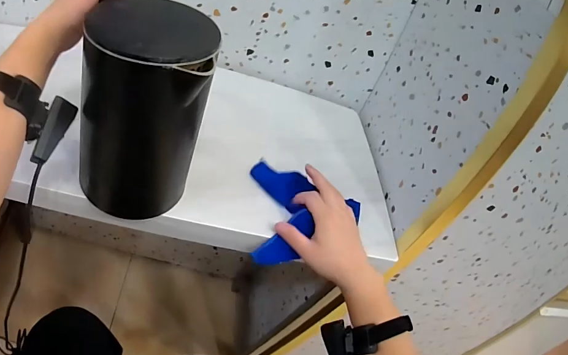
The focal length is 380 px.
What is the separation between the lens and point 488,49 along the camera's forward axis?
45.7 cm

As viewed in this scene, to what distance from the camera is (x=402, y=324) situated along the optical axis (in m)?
0.435

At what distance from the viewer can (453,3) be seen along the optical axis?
537 mm

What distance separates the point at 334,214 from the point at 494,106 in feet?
0.860

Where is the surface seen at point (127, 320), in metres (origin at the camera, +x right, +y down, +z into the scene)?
(-0.471, 0.464, 1.066)

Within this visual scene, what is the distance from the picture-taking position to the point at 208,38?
1.066 feet

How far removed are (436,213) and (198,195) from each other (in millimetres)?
337

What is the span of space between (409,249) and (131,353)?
2.918ft

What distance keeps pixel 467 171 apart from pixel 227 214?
1.085 feet

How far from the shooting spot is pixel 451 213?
502 mm

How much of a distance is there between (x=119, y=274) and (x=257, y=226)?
91.6 centimetres

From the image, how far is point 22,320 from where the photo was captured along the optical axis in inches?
34.23

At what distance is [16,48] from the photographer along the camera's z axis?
27.2 centimetres

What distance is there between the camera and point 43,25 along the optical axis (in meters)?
0.287

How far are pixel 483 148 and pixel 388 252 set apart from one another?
21.0 cm

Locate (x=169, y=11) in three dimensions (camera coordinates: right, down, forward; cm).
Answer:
(-10.2, -16.2, 33.0)

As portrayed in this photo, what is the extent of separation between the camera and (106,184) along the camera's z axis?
1.311 ft

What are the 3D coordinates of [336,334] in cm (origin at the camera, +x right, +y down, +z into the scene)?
(7.8, 19.8, 46.0)
